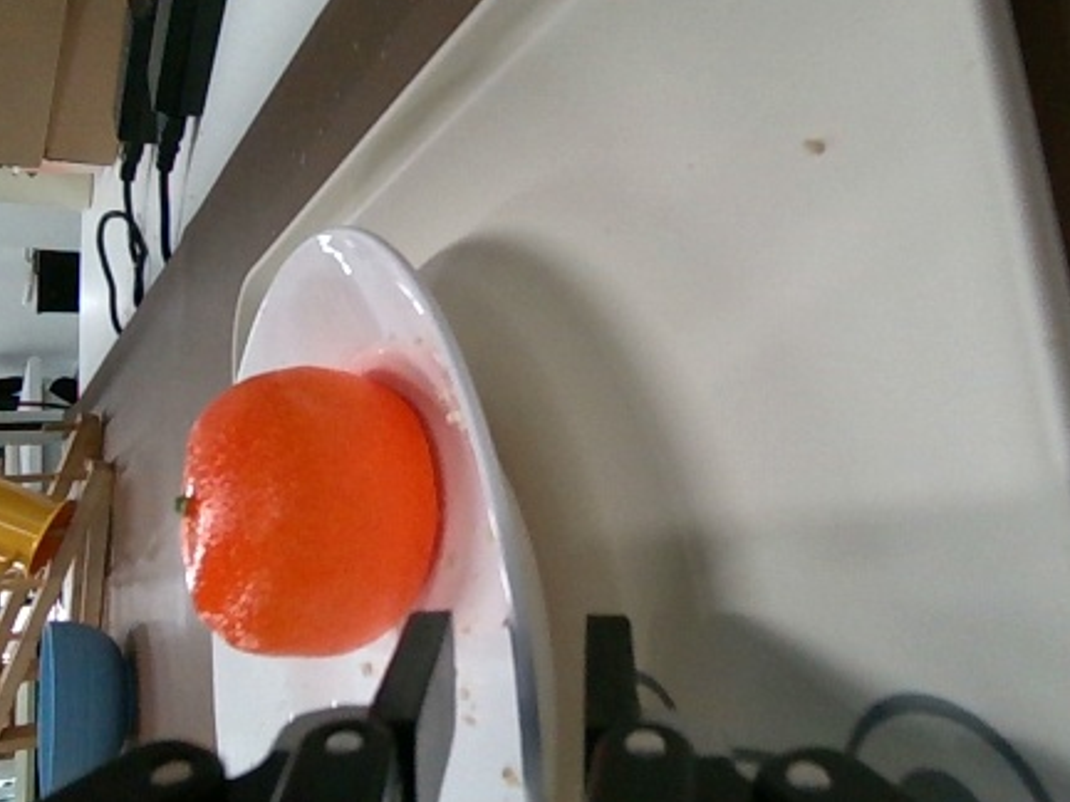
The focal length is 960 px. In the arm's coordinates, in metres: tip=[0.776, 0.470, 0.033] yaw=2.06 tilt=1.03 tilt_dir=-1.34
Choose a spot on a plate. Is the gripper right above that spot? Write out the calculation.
Plate: at (347, 308)
Going straight down, the gripper lands at: (540, 671)
Offset right in the image ≈ -0.101 m
Offset up in the image ≈ 0.075 m
Image right, in the arm's axes = (cos(yaw), sin(yaw)) = (cos(2.06), sin(2.06)) = (-0.470, 0.883)
Image up, in the arm's axes = (-sin(yaw), cos(yaw)) = (-0.883, -0.470)
Move = offset right · image right + offset up · image up = -0.101 · (-0.470, 0.883) + 0.075 · (-0.883, -0.470) = (-0.019, -0.124) m
Goal = tip + move = (0.776, 0.470) + (-0.019, -0.124) = (0.757, 0.346) m
Length of the move = √((-0.019)² + (-0.124)²) = 0.125 m
Lined up (within 0.02 m)? 0.125 ≥ 0.02, so no
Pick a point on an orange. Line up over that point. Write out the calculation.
Orange: at (310, 506)
Going straight down, the gripper lands at: (540, 671)
Offset right in the image ≈ -0.072 m
Offset up in the image ≈ 0.025 m
Image right, in the arm's axes = (cos(yaw), sin(yaw)) = (cos(2.06), sin(2.06)) = (-0.470, 0.883)
Image up, in the arm's axes = (-sin(yaw), cos(yaw)) = (-0.883, -0.470)
Move = offset right · image right + offset up · image up = -0.072 · (-0.470, 0.883) + 0.025 · (-0.883, -0.470) = (0.012, -0.075) m
Goal = tip + move = (0.776, 0.470) + (0.012, -0.075) = (0.788, 0.395) m
Length of the move = √(0.012² + (-0.075)²) = 0.076 m
Lined up already (within 0.02 m)? 0.076 ≥ 0.02, so no
